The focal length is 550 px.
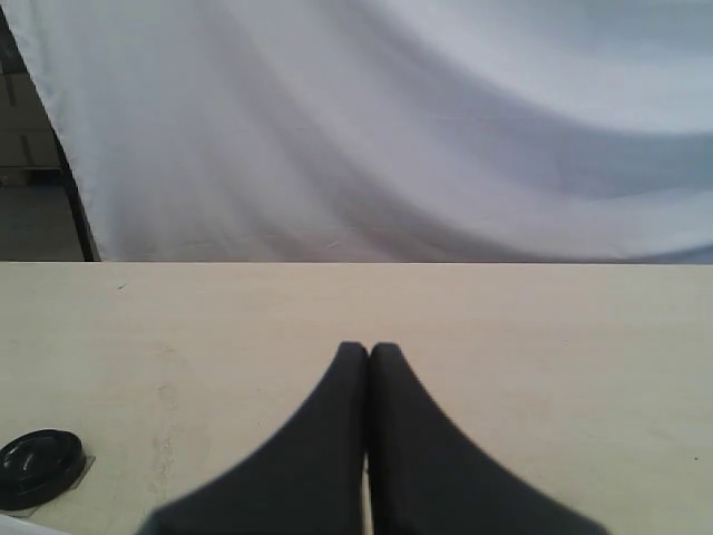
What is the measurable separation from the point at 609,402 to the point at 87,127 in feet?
3.19

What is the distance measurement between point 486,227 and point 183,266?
62.6 centimetres

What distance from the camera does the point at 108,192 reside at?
3.583ft

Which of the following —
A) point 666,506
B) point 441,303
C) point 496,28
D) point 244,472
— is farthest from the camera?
point 496,28

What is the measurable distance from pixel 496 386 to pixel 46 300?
1.654 ft

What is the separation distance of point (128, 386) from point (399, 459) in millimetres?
468

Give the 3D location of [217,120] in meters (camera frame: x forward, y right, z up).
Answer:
(1.002, -0.250, 0.225)

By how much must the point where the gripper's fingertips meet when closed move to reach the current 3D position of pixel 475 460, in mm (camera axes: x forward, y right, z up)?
(-47, 14, 5)

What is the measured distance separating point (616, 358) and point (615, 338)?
32mm

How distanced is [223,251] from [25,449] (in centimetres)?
76.6

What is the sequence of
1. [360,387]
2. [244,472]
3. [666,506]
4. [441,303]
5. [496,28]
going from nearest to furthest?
[244,472] → [360,387] → [666,506] → [441,303] → [496,28]

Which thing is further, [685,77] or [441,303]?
[685,77]

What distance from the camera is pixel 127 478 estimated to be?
1.268ft

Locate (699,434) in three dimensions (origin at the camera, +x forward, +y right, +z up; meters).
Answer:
(0.403, 0.250, -0.138)

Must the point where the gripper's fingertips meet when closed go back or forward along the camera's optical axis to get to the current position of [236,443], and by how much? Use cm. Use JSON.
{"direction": "forward", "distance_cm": 29.4}

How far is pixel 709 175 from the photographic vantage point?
1.06 metres

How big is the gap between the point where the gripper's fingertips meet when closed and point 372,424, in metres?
0.02

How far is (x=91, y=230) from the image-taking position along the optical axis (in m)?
1.12

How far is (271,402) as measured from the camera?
45.4 cm

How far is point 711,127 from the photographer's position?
3.309 ft

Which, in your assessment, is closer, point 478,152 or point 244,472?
point 244,472

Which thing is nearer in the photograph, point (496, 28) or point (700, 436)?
point (700, 436)

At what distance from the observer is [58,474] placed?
1.237 feet

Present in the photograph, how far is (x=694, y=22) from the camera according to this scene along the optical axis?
3.009ft

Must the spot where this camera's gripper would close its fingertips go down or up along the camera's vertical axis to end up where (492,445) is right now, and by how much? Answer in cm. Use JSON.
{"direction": "down", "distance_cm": 11.2}

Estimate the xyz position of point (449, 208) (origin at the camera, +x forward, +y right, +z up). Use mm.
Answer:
(1075, 185, 70)

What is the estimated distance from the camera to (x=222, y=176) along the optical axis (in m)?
1.06
